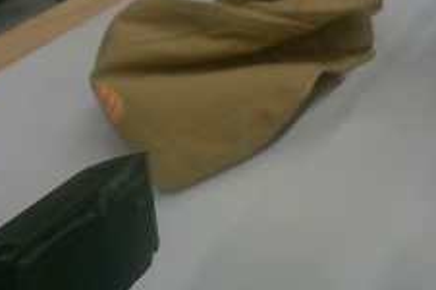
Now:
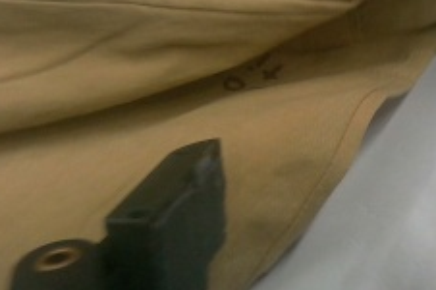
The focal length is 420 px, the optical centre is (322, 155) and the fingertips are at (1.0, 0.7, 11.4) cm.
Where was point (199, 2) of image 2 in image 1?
[249, 17]
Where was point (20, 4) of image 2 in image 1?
[172, 9]
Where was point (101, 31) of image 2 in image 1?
[202, 24]
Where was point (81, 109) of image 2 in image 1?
[188, 57]
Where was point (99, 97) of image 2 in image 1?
[197, 53]
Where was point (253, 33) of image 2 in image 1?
[269, 34]
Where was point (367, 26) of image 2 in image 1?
[325, 44]
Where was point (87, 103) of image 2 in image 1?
[192, 55]
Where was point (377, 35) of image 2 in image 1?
[329, 50]
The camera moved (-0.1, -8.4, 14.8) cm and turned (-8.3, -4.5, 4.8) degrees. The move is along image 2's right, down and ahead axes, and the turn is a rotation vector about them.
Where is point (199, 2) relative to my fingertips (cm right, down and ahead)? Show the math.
In image 1: (249, 17)
Lens distortion: small
With the camera's turn undone = (249, 17) rotated by (8.3, 4.5, -4.8) degrees = (265, -46)
Parallax in x = 265 - 199 = 66 px
Pixels from centre = 265 - 322 = -57 px
Depth = (focal length * move right - pixels from centre * move ahead) / parallax = (420 * (-0.1) - (-57) * 14.8) / 66 = (-42 - (-843.6)) / 66 = 801.6 / 66 = 12.1 cm
Right of the camera = (x - centre x) * depth / focal length = (199 - 322) * 12.1 / 420 = -3.5 cm
Down from the camera = (y - centre y) * depth / focal length = (2 - 155) * 12.1 / 420 = -4.4 cm
Offset = (right, down, depth) - fingertips = (-3.5, -4.4, 12.1) - (1.0, 0.7, 11.4) = (-4.5, -5.1, 0.7) cm
Between the fingers? no
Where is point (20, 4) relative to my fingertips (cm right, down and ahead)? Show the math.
In image 1: (172, 9)
Lens distortion: small
With the camera's turn undone = (172, 9) rotated by (8.3, 4.5, -4.8) degrees = (186, -46)
Parallax in x = 186 - 20 = 166 px
Pixels from centre = 186 - 322 = -136 px
Depth = (focal length * move right - pixels from centre * move ahead) / parallax = (420 * (-0.1) - (-136) * 14.8) / 166 = (-42 - (-2012.8)) / 166 = 1970.8 / 166 = 11.9 cm
Right of the camera = (x - centre x) * depth / focal length = (20 - 322) * 11.9 / 420 = -8.6 cm
Down from the camera = (y - centre y) * depth / focal length = (4 - 155) * 11.9 / 420 = -4.3 cm
Offset = (right, down, depth) - fingertips = (-8.6, -4.3, 11.9) - (1.0, 0.7, 11.4) = (-9.6, -5.0, 0.5) cm
Between the fingers? no
